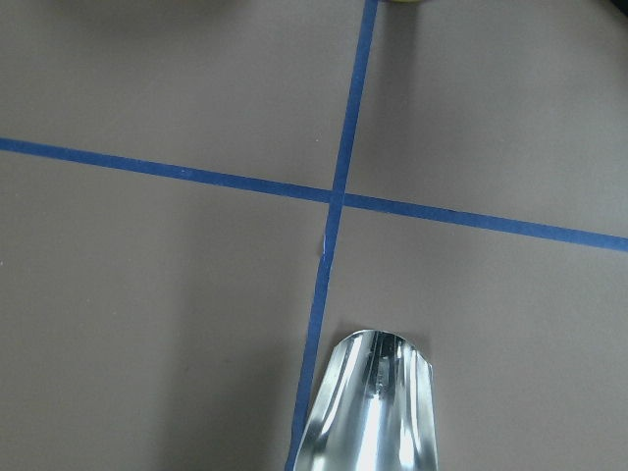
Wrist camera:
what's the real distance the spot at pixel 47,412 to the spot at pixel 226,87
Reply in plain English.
Somewhere around 29.5 cm.
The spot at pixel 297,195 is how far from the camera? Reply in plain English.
Roughly 35.3 cm.
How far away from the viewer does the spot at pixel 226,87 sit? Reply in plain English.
The depth is 35.9 cm.
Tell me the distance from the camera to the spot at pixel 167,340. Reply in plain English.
The spot at pixel 167,340 sits about 35.6 cm away.
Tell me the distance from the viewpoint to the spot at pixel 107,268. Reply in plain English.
Estimated at 36.1 cm.
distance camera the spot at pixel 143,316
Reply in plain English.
The spot at pixel 143,316 sits about 35.8 cm away.
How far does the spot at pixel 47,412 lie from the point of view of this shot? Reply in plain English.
Estimated at 36.0 cm.
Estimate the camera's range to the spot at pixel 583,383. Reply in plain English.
Roughly 33.5 cm from the viewpoint.
